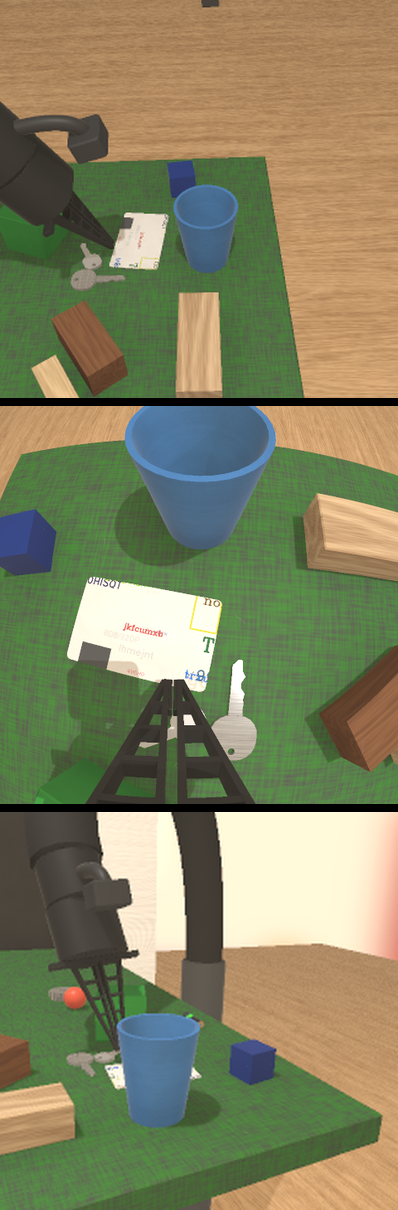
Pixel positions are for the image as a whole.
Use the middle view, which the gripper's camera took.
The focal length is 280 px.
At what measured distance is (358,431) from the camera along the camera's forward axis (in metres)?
1.177

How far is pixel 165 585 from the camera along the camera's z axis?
0.540 feet

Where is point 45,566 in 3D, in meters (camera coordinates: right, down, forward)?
(-0.100, -0.026, 0.159)

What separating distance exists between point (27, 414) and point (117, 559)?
1.927 metres

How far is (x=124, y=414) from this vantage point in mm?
1179

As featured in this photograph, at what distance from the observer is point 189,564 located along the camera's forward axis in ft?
0.552

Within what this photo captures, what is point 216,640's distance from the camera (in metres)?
0.157

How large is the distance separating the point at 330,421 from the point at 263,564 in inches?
62.71

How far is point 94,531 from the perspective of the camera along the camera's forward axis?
6.86 inches

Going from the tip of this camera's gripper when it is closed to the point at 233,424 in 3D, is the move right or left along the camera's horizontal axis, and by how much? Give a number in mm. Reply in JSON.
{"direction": "right", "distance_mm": 32}

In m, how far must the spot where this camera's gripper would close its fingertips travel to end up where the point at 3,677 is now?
0.121

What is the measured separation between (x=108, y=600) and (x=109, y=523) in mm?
56

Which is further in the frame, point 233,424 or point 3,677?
point 3,677

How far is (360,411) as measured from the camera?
1236 mm

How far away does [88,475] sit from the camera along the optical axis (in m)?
0.188

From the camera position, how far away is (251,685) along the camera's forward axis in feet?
0.493

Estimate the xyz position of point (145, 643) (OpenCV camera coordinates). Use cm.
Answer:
(-3.1, 2.2, 15.5)

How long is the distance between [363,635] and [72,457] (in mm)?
261

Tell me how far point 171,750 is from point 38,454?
0.870 feet

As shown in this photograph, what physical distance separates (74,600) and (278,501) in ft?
0.506

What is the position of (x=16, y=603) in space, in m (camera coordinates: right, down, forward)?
(-0.127, -0.001, 0.162)
